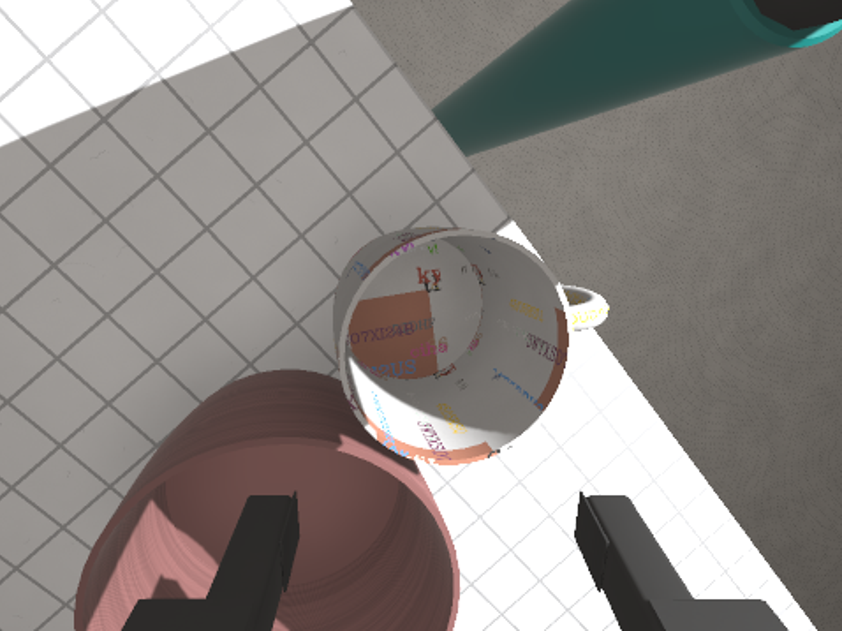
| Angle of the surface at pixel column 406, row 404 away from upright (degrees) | 2° |
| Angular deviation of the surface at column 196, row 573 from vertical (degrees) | 7° |
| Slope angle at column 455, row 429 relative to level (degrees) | 89° |
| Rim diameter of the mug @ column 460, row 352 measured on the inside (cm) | 7.7cm |
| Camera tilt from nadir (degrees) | 17° |
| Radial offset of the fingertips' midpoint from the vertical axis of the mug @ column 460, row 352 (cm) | 3.4cm |
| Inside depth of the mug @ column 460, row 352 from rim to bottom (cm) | 8.1cm |
